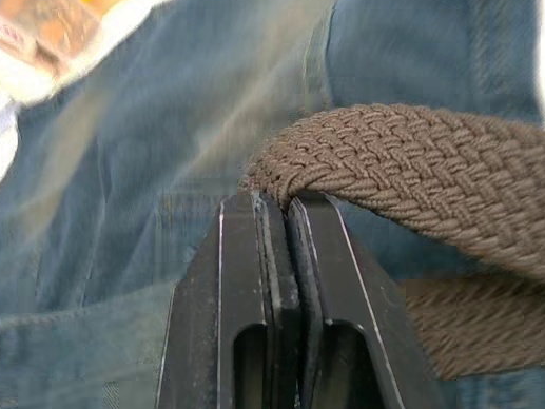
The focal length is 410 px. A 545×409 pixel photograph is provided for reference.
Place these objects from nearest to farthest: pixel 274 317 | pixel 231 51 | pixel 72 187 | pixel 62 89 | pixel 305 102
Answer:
pixel 274 317
pixel 305 102
pixel 231 51
pixel 72 187
pixel 62 89

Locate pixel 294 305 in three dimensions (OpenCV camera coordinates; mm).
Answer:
(3, 15, 62)

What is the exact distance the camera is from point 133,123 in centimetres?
29.5

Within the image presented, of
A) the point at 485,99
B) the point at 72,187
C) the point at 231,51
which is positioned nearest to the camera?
the point at 485,99

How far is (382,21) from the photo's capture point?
0.561 feet

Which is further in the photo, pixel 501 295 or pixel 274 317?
pixel 501 295

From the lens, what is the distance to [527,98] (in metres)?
0.120

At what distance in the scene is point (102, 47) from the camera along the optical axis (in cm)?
45.7

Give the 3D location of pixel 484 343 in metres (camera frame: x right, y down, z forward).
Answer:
(0.051, 0.034, 0.102)

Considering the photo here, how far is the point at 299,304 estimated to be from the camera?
0.207ft

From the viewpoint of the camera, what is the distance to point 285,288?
0.064 metres

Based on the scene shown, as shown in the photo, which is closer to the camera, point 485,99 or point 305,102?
point 485,99

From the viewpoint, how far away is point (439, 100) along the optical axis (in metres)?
0.143

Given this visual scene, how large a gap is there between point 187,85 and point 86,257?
132 millimetres

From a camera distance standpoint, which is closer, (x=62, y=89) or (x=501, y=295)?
(x=501, y=295)

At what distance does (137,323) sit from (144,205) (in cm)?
7.8

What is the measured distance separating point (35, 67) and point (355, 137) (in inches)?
19.41

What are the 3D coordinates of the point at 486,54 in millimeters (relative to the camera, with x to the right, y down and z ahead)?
(70, -50, 137)

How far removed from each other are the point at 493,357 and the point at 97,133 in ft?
1.082

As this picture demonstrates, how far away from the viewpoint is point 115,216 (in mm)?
265

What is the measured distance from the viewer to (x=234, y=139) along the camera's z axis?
0.668 feet

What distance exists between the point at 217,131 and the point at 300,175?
0.506ft

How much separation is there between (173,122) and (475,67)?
0.608 feet
